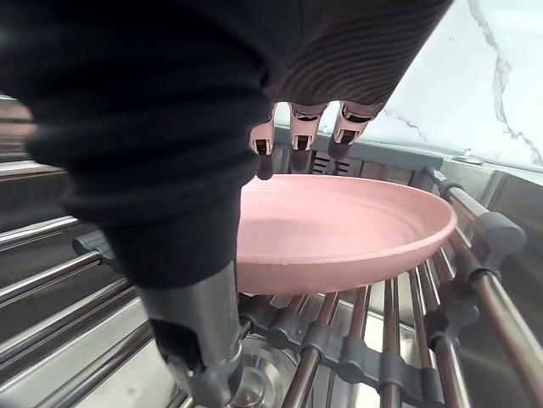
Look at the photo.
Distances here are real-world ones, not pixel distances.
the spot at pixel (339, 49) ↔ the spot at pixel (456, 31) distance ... 43.3 cm.
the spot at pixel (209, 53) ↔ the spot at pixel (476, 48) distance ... 47.6 cm.
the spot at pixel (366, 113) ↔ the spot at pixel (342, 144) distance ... 4.4 cm.
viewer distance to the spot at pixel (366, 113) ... 10.8 cm.
